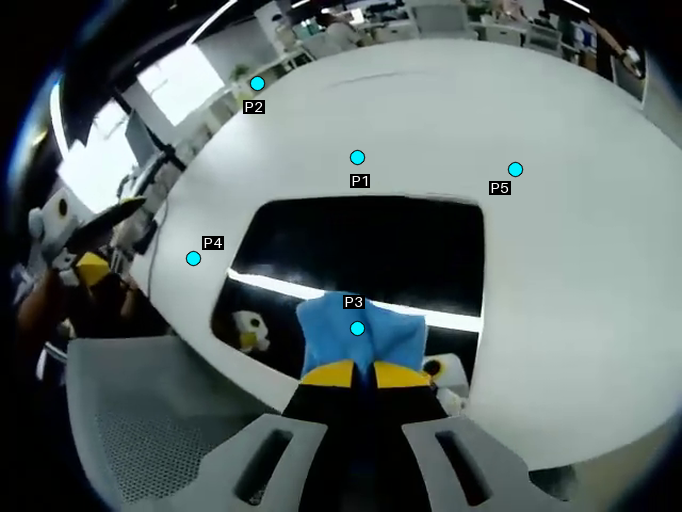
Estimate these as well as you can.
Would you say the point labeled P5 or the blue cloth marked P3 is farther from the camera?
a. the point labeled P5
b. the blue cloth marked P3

a. the point labeled P5

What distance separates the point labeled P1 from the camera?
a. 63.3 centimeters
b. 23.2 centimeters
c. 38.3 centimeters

b. 23.2 centimeters

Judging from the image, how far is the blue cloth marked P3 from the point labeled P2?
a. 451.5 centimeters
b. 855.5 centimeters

a. 451.5 centimeters

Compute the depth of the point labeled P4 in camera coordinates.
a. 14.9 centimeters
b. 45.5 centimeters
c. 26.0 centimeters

c. 26.0 centimeters

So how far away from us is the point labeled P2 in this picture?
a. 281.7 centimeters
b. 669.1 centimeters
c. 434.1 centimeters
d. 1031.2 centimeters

a. 281.7 centimeters

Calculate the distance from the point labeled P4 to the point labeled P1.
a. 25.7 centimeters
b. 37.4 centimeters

a. 25.7 centimeters

